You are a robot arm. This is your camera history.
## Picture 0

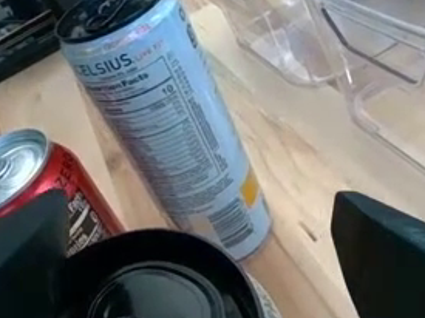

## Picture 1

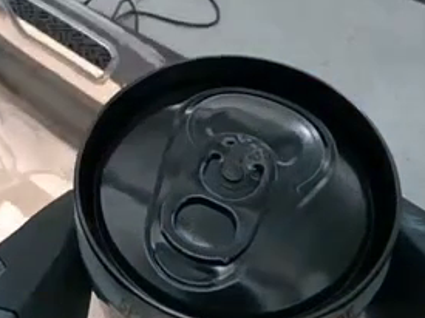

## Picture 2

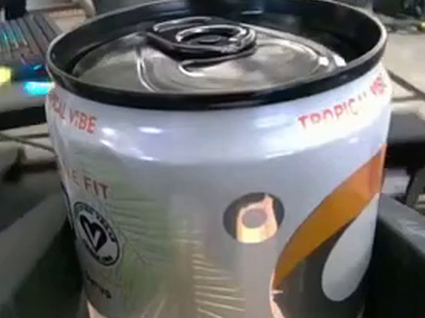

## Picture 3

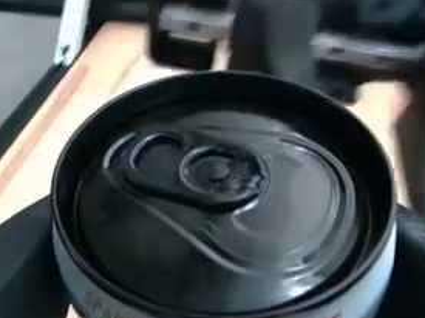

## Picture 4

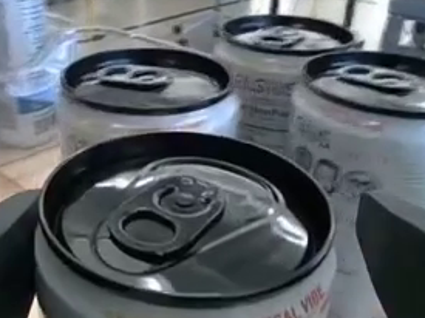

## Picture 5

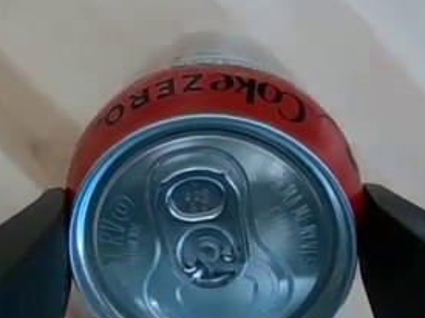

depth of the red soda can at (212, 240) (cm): 9.6
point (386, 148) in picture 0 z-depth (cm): 31.7
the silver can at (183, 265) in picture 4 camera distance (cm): 8.4
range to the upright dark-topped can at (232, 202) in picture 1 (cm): 8.4
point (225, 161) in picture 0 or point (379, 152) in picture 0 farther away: point (379, 152) in picture 0
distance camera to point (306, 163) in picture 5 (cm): 9.1
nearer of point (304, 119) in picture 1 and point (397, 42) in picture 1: point (304, 119) in picture 1
